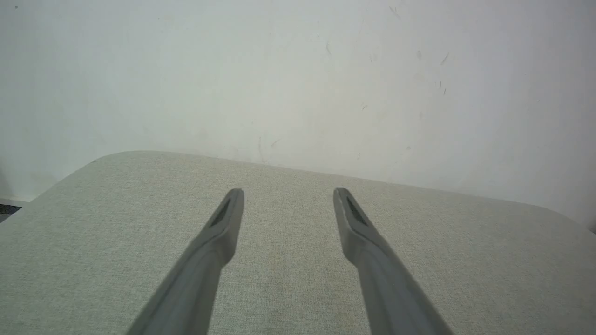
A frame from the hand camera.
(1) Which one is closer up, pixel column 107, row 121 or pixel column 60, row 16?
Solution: pixel column 60, row 16
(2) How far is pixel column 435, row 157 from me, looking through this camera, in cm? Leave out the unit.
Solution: 62.2
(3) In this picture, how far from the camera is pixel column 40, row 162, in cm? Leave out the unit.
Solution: 59.4
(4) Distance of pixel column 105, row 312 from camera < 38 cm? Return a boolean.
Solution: true
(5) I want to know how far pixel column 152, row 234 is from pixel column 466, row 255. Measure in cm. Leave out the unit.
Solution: 38.6
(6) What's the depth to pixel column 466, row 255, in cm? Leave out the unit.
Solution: 29.3
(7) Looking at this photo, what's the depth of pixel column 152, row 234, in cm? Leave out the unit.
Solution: 24.8
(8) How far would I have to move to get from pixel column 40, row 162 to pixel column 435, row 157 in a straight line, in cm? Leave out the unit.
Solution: 108.0
